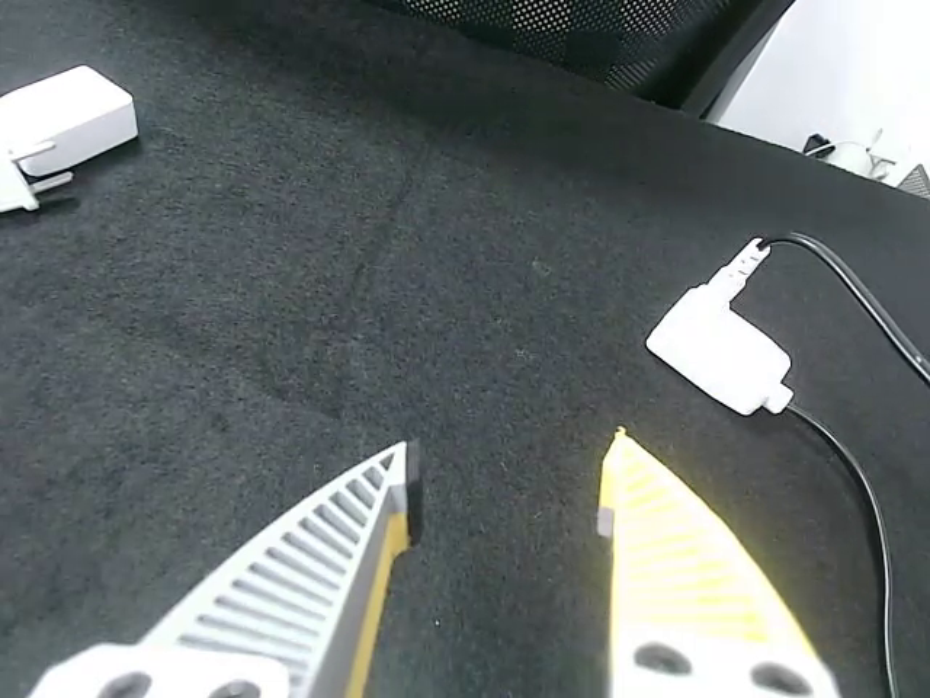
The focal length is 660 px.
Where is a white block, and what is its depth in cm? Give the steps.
Position in the image: (66, 115)
Edges: (51, 78), (82, 162)
Size in pixels = √((82 - 51)² + (162 - 78)²) = 90 px
Physical size ≈ 3.3 cm
Depth = focal length × physical size / size in pixels = 660 × 3.3 / 90 = 24.2 cm
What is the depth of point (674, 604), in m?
0.091
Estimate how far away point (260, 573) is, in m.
0.086
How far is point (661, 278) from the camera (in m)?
0.294
